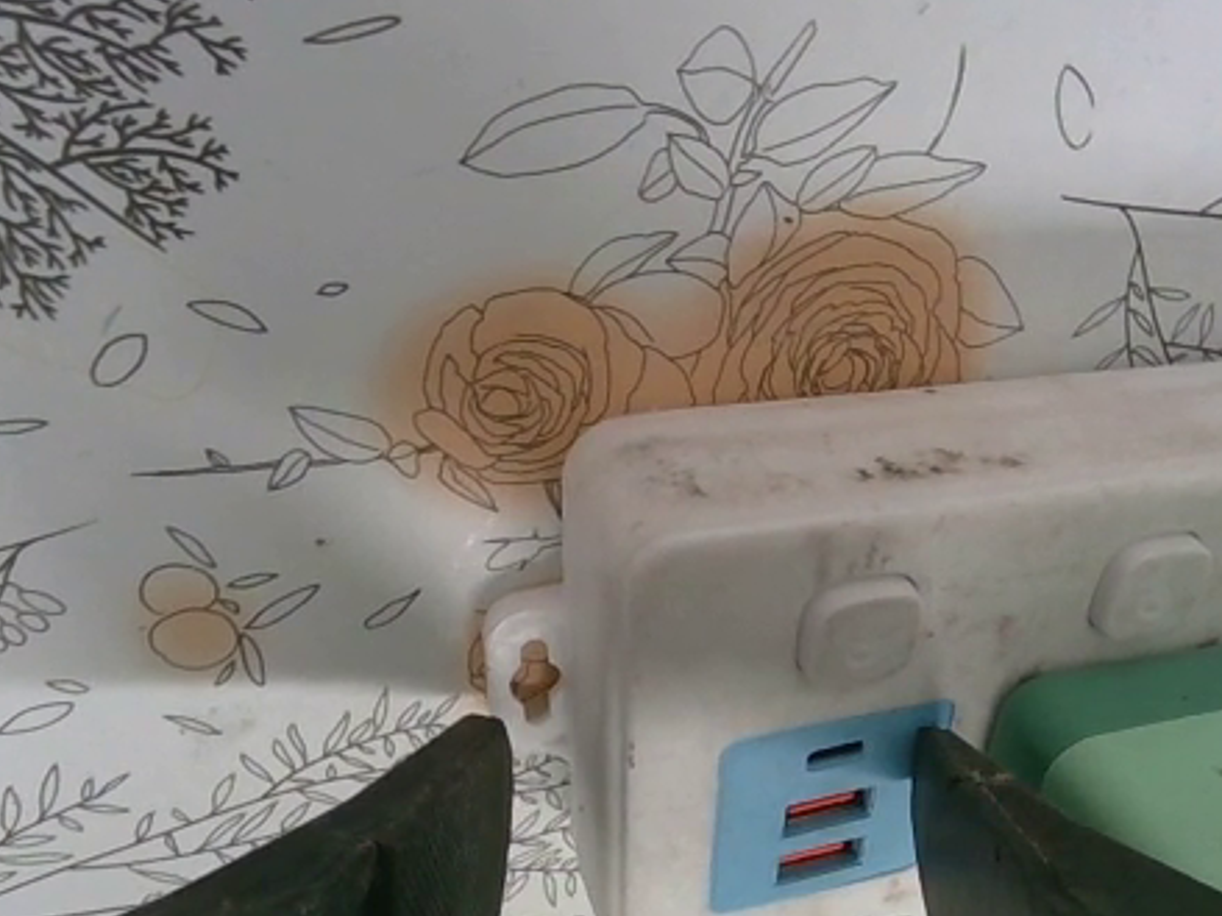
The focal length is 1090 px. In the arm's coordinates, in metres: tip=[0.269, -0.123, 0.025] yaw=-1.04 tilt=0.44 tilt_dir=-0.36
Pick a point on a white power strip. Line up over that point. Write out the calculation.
White power strip: pixel (814, 561)
Where the gripper would land: (705, 743)
Gap right in the picture: about 0.008 m
Gap up in the picture: about 0.036 m
Picture right, in the arm's axes = (cos(yaw), sin(yaw)) = (cos(-1.04), sin(-1.04)) = (0.506, -0.862)
Picture up, in the arm's axes = (-sin(yaw), cos(yaw)) = (0.862, 0.506)
Move = gap right * picture right + gap up * picture up = 0.008 * (0.506, -0.862) + 0.036 * (0.862, 0.506) = (0.035, 0.011) m
Goal = tip + move = (0.269, -0.123) + (0.035, 0.011) = (0.304, -0.112) m
Length of the move = sqrt(0.035^2 + 0.011^2) = 0.037 m
Lined up before moving (within 0.02 m)? 0.037 >= 0.02, so no
